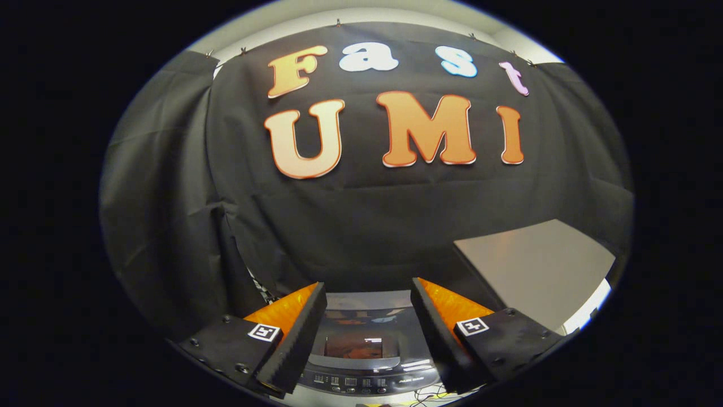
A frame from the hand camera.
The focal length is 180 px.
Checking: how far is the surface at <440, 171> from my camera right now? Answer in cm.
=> 62
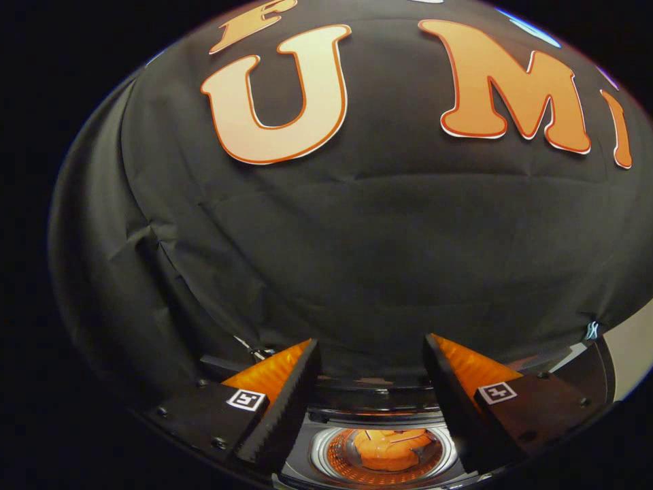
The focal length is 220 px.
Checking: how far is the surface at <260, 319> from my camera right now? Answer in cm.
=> 71
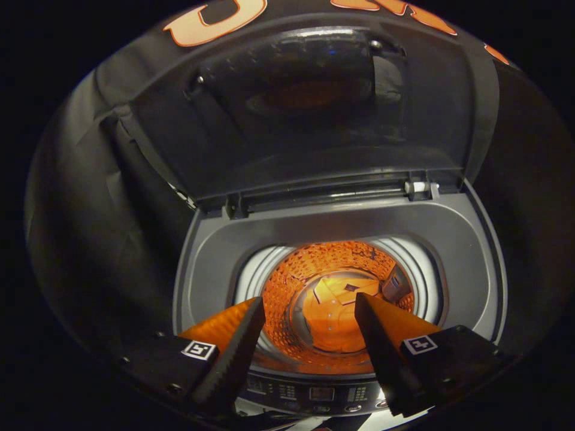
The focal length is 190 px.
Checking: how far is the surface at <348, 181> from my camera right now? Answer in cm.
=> 26
